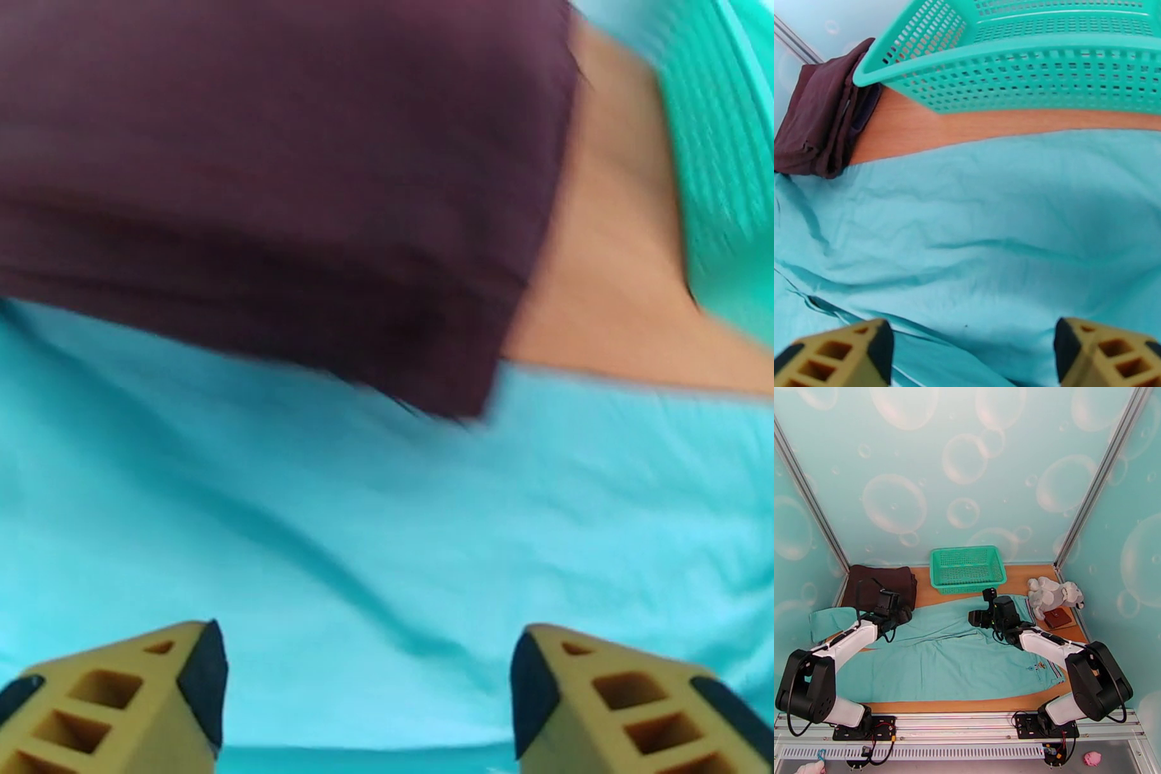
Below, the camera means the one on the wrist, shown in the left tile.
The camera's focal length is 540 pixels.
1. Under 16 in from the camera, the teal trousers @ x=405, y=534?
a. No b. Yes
b
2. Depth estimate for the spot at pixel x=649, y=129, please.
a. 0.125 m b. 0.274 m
b
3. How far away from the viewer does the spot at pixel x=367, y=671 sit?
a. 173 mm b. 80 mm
a
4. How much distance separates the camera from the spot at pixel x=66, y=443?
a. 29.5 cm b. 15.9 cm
b
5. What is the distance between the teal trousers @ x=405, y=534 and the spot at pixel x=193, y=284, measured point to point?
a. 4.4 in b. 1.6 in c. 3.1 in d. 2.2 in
a
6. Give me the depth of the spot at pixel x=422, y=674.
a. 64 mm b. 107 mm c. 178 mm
c
